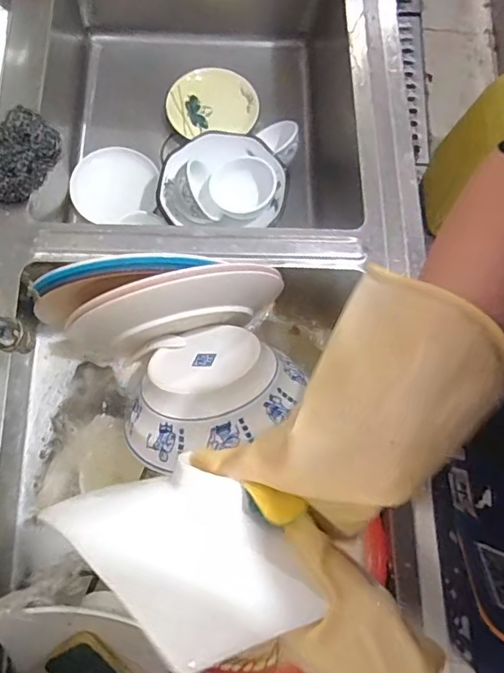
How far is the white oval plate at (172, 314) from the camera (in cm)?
59.8
